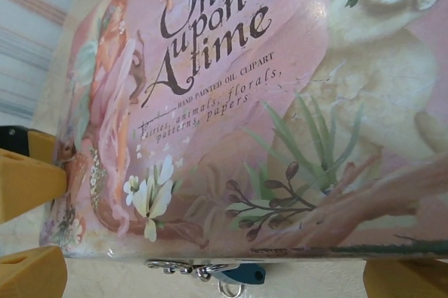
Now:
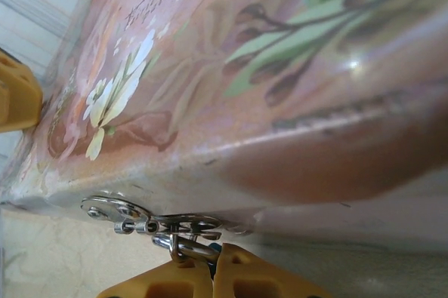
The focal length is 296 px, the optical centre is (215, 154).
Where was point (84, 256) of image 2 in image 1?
[104, 286]
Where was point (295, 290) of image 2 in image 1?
on the gripper
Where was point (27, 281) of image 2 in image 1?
out of view
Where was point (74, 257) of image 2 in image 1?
[94, 286]
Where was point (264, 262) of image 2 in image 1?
on the gripper
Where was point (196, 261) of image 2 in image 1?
on the gripper
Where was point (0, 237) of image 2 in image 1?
hidden
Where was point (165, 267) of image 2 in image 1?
on the gripper
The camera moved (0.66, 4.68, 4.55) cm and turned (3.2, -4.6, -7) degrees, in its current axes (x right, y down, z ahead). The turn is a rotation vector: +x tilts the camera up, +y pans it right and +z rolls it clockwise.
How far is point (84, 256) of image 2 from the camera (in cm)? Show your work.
In image 1: (104, 286)
Lens distortion: small
With the camera's turn undone = (104, 286) rotated by (-3.2, 4.6, 7) degrees = (112, 289)
Disparity in y = 289 - 256 = 33 px
Pixels from centre = 289 - 154 = 135 px
Depth = (focal length * move down - pixels from centre * move ahead) / disparity = (296 * 4.68 - 135 * 4.55) / 33 = (1385.28 - 614.25) / 33 = 771.03 / 33 = 23.4 cm
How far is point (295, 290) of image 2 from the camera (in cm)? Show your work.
In image 1: it moves with the camera, so can't triangulate
Depth by eye ~ 6.6 cm
